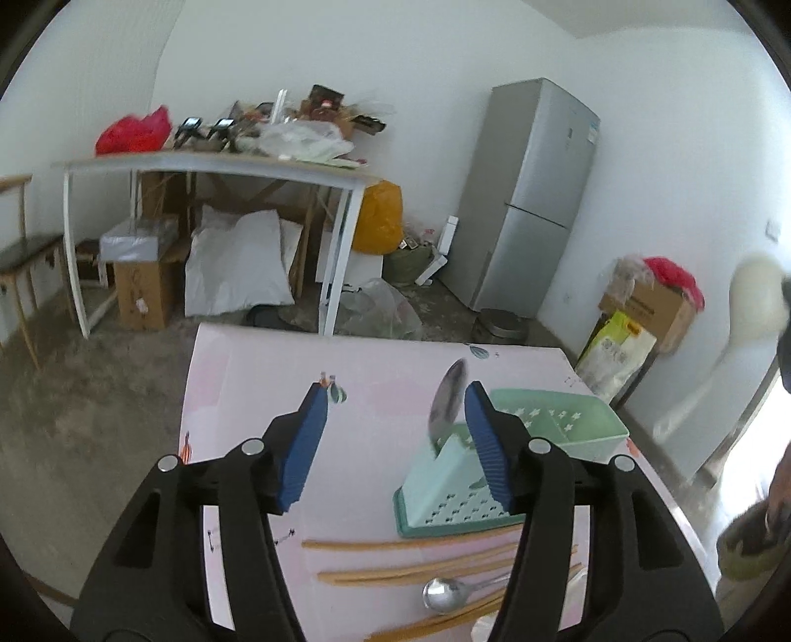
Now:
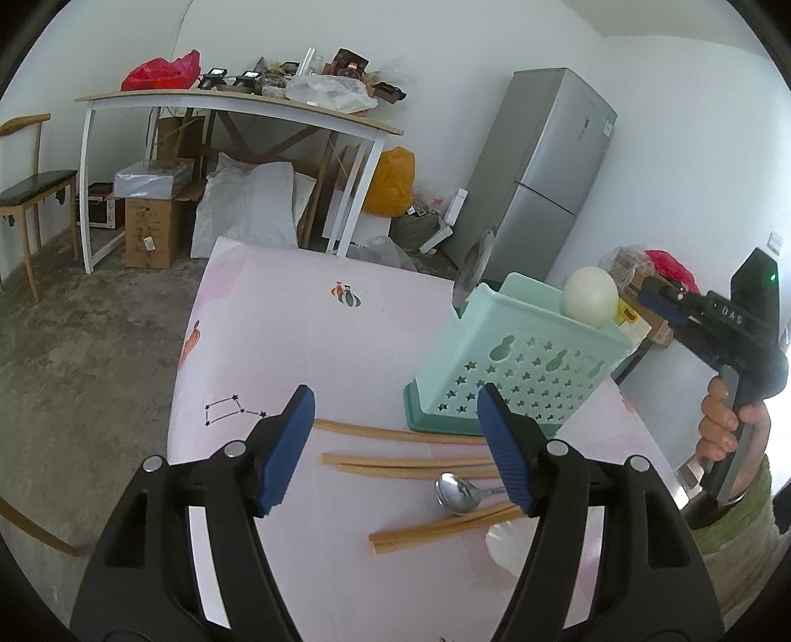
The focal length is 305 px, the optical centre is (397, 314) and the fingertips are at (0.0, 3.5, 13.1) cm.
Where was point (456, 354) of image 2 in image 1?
[435, 487]
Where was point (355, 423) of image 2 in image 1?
[347, 540]
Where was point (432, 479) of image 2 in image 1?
[422, 583]
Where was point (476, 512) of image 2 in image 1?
[463, 608]
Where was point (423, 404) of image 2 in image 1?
[410, 518]
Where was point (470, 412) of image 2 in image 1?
[457, 520]
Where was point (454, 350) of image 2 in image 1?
[433, 484]
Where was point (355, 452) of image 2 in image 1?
[348, 567]
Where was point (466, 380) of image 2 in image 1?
[448, 503]
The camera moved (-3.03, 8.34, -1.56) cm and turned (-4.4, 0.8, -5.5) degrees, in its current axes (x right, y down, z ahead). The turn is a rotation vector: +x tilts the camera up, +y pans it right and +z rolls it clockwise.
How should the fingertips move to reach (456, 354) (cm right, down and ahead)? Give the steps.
In image 1: (435, 487)
Lens distortion: too large to triangulate
Depth ≈ 21.3 cm
Right of the camera = (x − centre x) × depth / focal length = (456 − 397) × 21.3 / 305 = 4.1 cm
Down from the camera = (y − centre y) × depth / focal length = (354 − 314) × 21.3 / 305 = 2.8 cm
From the fingertips = (right, down, depth) − fingertips = (4.1, 2.8, 21.3) − (0.0, 3.5, 13.1) = (4.1, -0.7, 8.2) cm
Between the fingers? no
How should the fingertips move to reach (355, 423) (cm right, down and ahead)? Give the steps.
In image 1: (347, 540)
Lens distortion: too large to triangulate
Depth ≈ 23.9 cm
Right of the camera ≈ -3.5 cm
Down from the camera ≈ 9.0 cm
From the fingertips = (right, down, depth) − fingertips = (-3.5, 9.0, 23.9) − (0.0, 3.5, 13.1) = (-3.5, 5.5, 10.8) cm
Between the fingers? no
